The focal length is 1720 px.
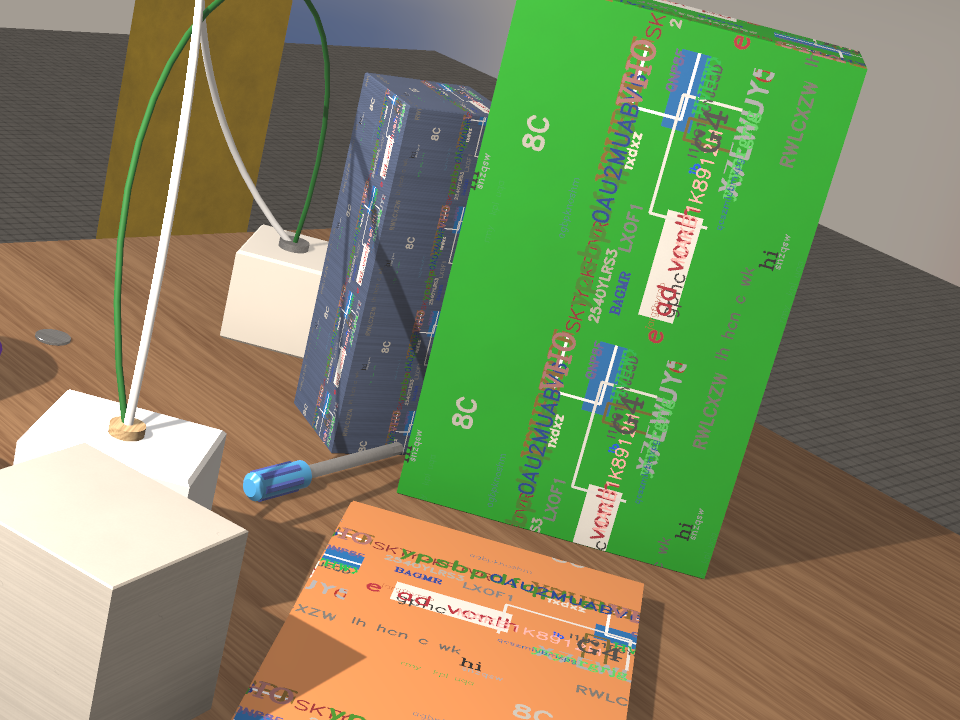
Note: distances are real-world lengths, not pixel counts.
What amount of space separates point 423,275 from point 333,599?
0.24 meters

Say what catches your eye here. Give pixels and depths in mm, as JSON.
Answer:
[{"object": "box", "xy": [626, 272], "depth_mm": 945}, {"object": "coin", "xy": [53, 337], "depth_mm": 1097}]

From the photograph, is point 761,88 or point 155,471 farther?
point 761,88

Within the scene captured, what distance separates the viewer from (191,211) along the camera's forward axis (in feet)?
11.07

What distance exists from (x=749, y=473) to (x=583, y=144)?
335 mm

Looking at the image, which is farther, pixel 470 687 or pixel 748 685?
pixel 748 685

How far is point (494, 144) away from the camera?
93.3 cm

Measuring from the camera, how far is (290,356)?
3.831 ft

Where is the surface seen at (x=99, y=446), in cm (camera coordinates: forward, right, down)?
(79.8, -17.7, 4.0)

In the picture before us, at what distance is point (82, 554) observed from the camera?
26.64 inches

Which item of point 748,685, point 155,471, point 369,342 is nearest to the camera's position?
point 155,471

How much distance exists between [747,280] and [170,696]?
395 millimetres

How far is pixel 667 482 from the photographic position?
3.221ft

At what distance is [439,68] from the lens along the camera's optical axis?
22.719ft

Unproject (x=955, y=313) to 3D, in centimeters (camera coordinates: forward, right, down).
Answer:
(530.3, 147.0, -14.4)

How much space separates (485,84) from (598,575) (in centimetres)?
603.4

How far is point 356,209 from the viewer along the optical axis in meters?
1.02

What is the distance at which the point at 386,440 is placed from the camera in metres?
1.05
